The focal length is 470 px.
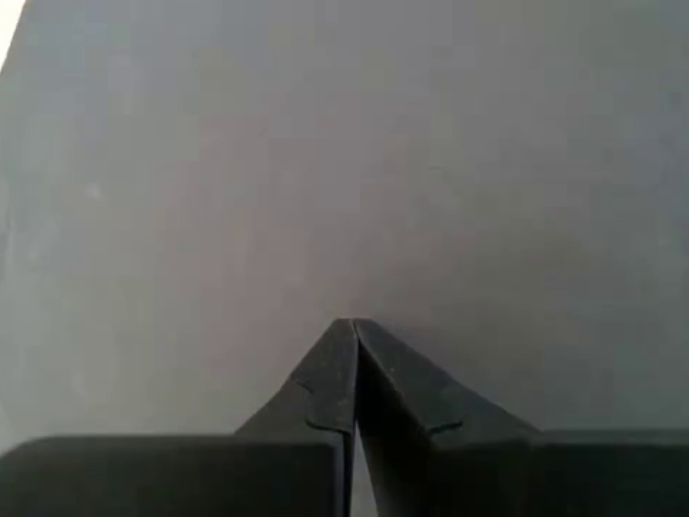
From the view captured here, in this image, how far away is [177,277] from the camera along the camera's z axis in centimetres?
11.0

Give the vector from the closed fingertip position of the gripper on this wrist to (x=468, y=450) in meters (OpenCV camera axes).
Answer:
(0.009, 0.000, -0.060)

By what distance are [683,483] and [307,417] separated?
1.58 inches

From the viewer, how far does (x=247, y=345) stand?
0.109 m

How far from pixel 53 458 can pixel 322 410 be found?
0.120ft

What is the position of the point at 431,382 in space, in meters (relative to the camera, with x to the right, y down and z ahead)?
(0.014, 0.020, 0.075)

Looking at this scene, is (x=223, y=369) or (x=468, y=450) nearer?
(x=468, y=450)

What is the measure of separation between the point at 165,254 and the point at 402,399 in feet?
0.229

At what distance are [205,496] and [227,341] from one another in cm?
7.5

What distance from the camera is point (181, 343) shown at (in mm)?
107

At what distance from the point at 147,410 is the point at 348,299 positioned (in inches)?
2.13

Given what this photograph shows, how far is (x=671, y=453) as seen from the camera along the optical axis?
37 mm

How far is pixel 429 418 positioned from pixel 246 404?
5.6 centimetres

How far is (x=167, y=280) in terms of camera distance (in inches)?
4.32

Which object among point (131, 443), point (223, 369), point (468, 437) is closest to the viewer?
point (131, 443)

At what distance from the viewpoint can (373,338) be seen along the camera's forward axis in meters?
0.094

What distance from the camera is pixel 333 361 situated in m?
0.082

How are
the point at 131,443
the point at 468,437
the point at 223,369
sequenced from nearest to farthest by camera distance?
the point at 131,443 < the point at 468,437 < the point at 223,369

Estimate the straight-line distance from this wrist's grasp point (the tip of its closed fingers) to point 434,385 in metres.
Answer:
0.037

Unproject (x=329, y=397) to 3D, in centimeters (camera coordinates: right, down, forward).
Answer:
(-0.2, 2.0, 6.8)

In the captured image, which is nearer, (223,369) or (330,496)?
(330,496)

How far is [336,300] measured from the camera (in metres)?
0.111

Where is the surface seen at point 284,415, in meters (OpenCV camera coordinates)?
(-0.008, 0.021, 0.062)

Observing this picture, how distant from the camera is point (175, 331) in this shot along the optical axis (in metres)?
0.108
